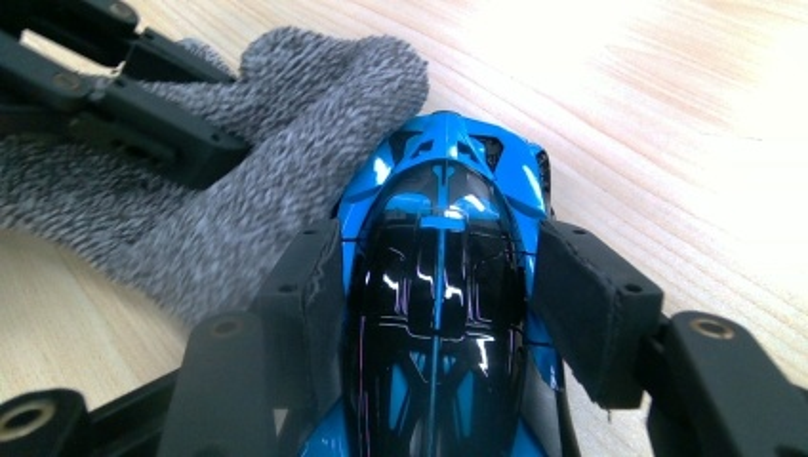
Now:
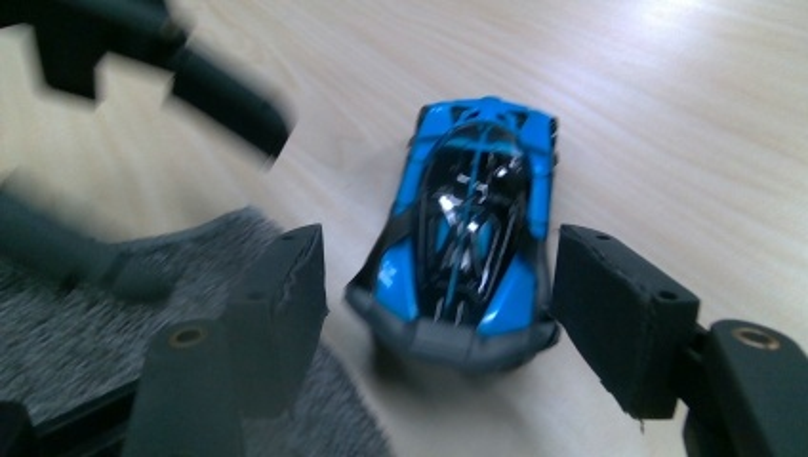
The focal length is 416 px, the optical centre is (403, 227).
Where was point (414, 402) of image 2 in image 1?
out of view
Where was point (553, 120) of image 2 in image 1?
[543, 153]
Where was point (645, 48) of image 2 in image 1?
[630, 22]
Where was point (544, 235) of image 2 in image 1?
[557, 377]
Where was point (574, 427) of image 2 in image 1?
out of view
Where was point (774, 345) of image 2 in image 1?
on the gripper
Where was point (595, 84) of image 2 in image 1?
[576, 77]
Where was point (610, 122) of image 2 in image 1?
[604, 135]
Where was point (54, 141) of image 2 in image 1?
out of view
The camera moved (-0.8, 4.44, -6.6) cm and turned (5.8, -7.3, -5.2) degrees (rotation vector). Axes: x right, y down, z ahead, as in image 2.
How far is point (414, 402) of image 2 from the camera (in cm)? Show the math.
Match in image 1: out of view, so can't triangulate
Depth by eye ~ 14.5 cm
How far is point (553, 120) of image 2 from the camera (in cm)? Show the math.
Match in image 1: (543, 153)
Lens distortion: small
With the camera's turn undone = (543, 153) rotated by (-5.8, 7.3, 5.2) degrees = (608, 209)
Disparity in y = 209 - 120 = 89 px
Pixels from centre = 209 - 227 = -18 px
Depth = (focal length * move down - pixels from centre * move ahead) / disparity = (416 * 4.44 - (-18) * (-6.6)) / 89 = (1847.04 - 118.8) / 89 = 1728.24 / 89 = 19.4 cm
